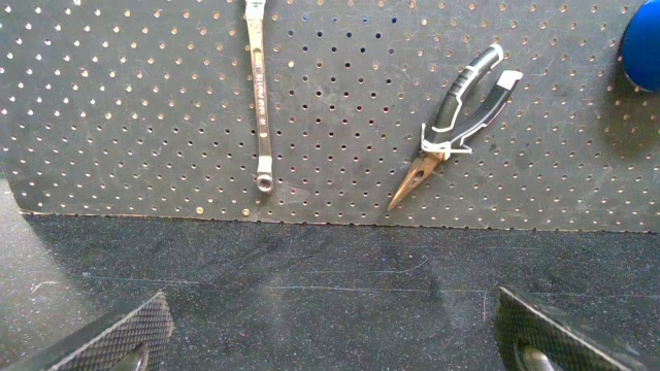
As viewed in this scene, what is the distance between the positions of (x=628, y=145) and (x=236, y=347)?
1.371ft

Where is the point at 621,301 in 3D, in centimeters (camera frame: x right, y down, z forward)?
(26.9, 10.4, 30.0)

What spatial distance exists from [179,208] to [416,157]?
270mm

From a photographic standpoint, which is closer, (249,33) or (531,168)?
(249,33)

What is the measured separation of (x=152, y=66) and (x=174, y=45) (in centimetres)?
3.1

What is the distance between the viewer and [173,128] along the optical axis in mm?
340

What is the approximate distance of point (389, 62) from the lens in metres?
0.306

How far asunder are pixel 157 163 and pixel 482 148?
1.124 feet

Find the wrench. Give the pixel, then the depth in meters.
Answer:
[258,93], 0.315 meters

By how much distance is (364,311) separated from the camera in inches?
11.41

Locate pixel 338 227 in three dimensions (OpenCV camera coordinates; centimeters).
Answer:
(1.7, 4.7, 38.7)

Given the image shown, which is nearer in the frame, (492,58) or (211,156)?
(492,58)

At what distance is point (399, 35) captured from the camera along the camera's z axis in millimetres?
295

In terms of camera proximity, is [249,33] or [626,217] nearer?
[249,33]

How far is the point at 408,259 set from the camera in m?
0.346

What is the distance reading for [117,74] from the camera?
317 mm

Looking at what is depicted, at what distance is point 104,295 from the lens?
294 mm

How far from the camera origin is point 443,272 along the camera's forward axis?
0.331 meters
